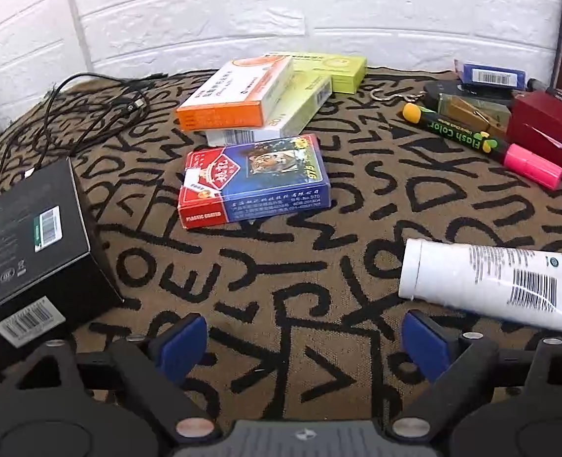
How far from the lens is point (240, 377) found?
0.11 metres

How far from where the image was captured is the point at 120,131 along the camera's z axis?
25.1 centimetres

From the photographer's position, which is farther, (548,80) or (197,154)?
(548,80)

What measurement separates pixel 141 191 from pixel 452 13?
1.067 ft

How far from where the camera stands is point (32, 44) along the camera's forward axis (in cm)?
34.1

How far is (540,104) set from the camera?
0.559 ft

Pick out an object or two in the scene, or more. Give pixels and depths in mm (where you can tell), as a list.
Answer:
- card box (254,179): 161 mm
- tube (520,285)

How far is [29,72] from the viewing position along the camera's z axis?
0.37 meters

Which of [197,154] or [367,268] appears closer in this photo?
[367,268]

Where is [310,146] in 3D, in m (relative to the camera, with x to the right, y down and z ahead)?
(0.014, -0.040, 0.177)

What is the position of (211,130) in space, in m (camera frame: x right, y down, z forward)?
(-0.040, -0.055, 0.203)

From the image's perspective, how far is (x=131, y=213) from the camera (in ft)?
0.58

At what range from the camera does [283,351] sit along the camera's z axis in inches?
4.50

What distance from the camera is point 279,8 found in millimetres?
315

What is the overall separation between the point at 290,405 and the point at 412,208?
99 mm

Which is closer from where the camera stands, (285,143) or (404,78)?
(285,143)

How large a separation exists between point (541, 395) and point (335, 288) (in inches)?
3.24
